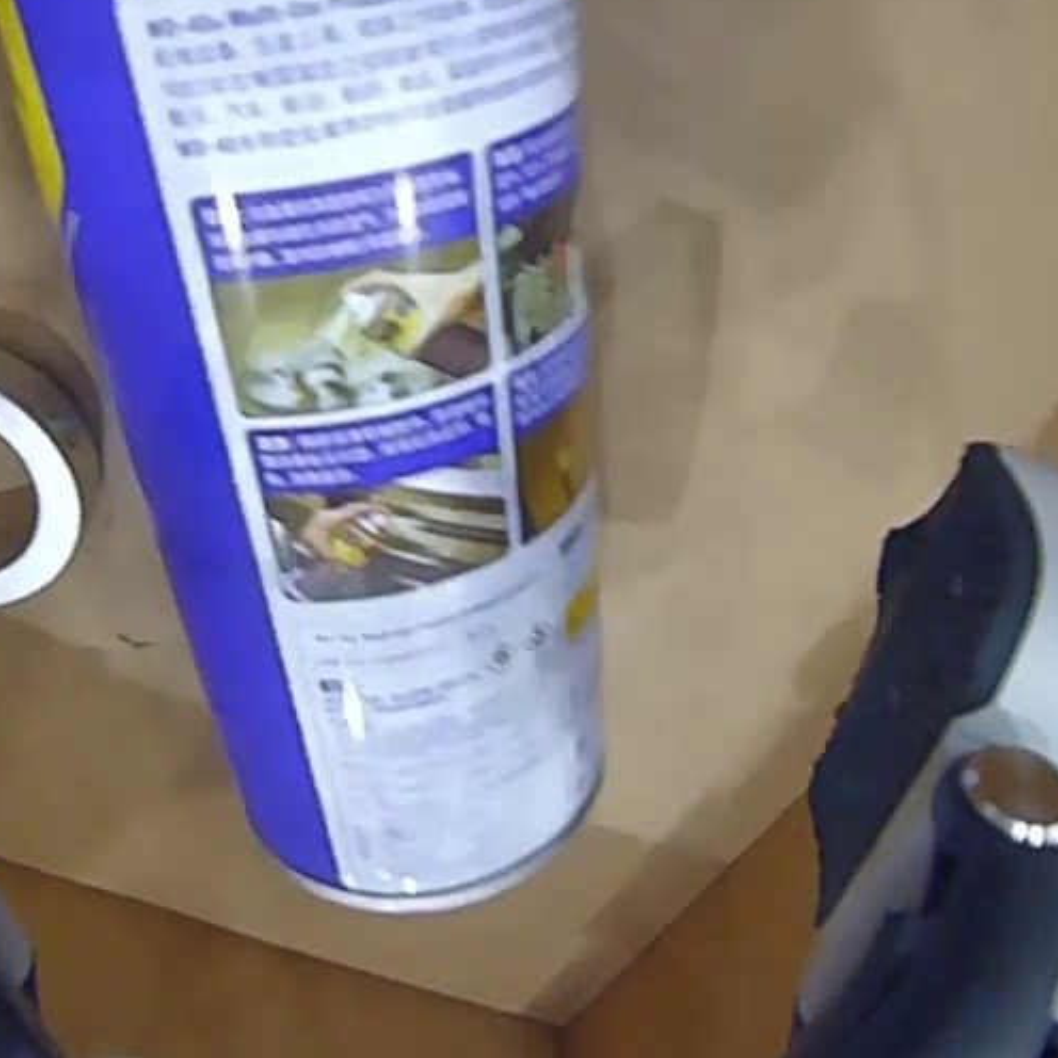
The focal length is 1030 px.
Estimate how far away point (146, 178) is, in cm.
10.0
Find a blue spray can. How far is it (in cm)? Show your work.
Pixel: (314, 239)
Edges: (33, 159), (581, 133)
Span in pixels = √((581 − 33)² + (159 − 133)²) = 549 px
Actual span ≈ 5.9 cm
Depth = focal length × actual span / span in pixels = 1030 × 5.9 / 549 = 11.1 cm
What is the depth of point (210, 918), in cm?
26.1
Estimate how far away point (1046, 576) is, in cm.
8.3
